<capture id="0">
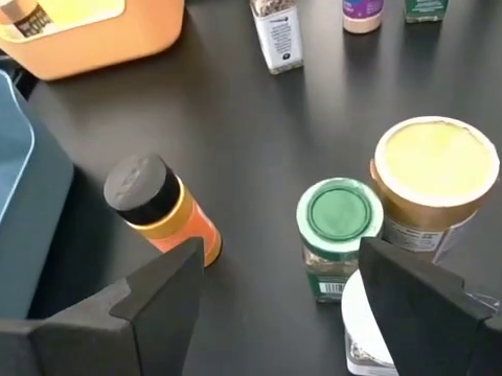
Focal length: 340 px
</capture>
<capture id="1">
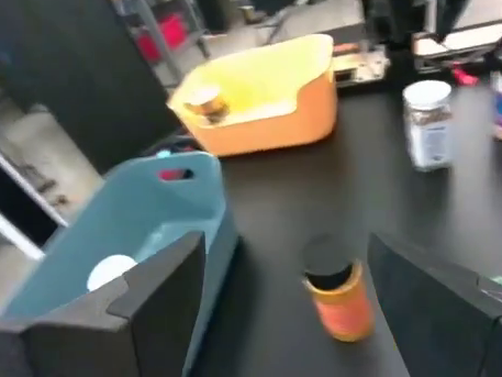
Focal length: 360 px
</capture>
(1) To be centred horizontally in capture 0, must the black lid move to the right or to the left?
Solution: Right.
